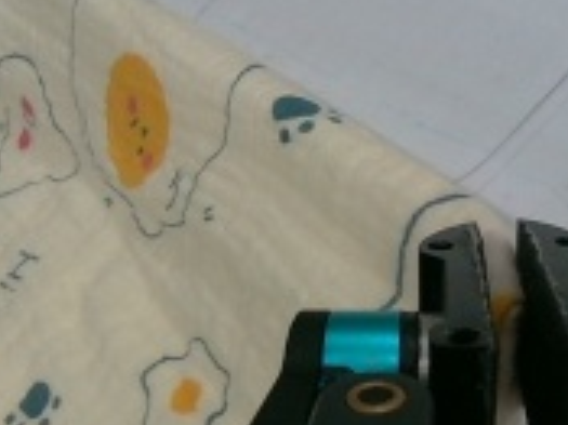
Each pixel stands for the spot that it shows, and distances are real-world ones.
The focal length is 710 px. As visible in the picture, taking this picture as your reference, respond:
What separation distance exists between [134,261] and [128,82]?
51mm

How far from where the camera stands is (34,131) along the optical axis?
26.9cm

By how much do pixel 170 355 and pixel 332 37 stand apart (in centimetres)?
10.9

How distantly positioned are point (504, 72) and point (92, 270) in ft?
0.43

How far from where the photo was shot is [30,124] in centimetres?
27.1

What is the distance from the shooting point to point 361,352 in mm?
83

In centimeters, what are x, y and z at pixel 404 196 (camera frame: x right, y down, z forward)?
(2.4, -0.3, 13.7)

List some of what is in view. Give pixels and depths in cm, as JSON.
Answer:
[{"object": "cloth", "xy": [111, 244], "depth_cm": 22.5}]

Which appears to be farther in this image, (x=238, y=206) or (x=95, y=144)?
(x=95, y=144)

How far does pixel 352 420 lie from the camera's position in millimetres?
65

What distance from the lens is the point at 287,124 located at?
17.2 cm

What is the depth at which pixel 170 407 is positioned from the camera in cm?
17.8

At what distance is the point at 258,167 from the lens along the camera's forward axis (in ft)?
0.59

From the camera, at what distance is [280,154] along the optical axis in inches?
6.80

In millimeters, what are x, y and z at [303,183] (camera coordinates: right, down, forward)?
(5, -7, 167)

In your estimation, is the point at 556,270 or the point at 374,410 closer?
the point at 374,410

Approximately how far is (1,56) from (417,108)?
0.530 feet

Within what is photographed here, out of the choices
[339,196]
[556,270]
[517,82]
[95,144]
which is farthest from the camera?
[95,144]
